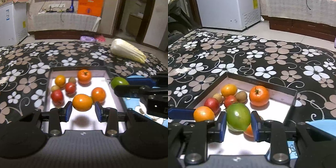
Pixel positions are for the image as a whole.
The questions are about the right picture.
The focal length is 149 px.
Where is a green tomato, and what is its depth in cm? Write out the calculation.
Position in the image: (238, 117)
Endpoints: (238, 102), (238, 131)
Size in the image = 131 - 102 = 29 px
Actual size: about 3.0 cm
Depth = focal length * actual size / size in the image = 149 * 3.0 / 29 = 15.4 cm
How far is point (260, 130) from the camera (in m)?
0.100
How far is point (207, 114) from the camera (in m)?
0.207
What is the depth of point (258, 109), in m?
0.299
